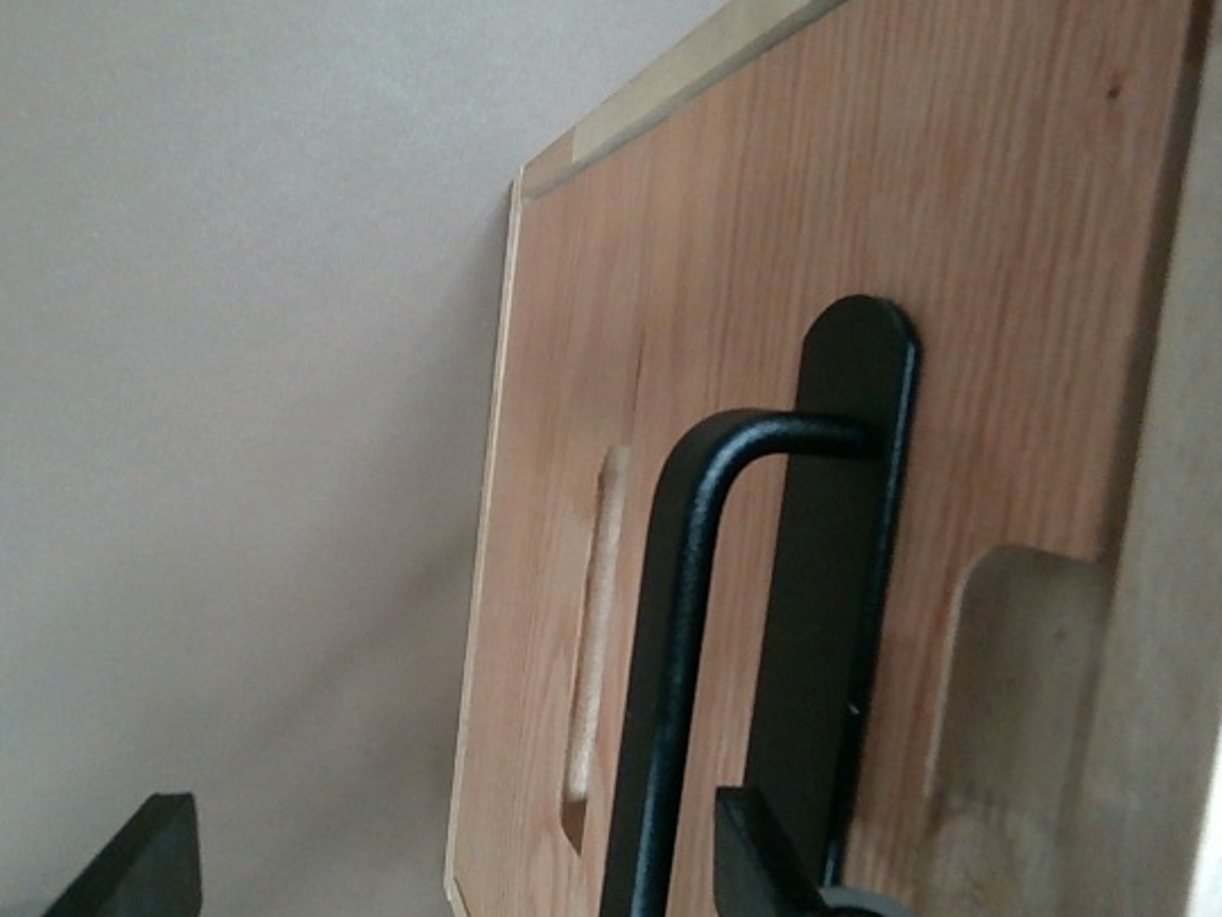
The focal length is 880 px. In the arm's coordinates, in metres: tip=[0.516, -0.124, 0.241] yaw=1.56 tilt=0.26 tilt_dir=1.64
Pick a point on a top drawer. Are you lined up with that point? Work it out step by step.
Top drawer: at (1008, 268)
Spot straight below the gripper: (348, 529)
Error right in the image ≈ 0.072 m
Error up in the image ≈ 0.086 m
Image right, in the arm's axes = (cos(yaw), sin(yaw)) = (cos(1.56), sin(1.56)) = (0.011, 1.000)
Image up, in the arm's axes = (-sin(yaw), cos(yaw)) = (-1.000, 0.011)
Move = error right × image right + error up × image up = 0.072 × (0.011, 1.000) + 0.086 × (-1.000, 0.011) = (-0.085, 0.073) m
Target = tip + move = (0.516, -0.124) + (-0.085, 0.073) = (0.431, -0.051) m
Distance to move = √((-0.085)² + 0.073²) = 0.112 m
Lined up (within 0.02 m)? 0.112 ≥ 0.02, so no
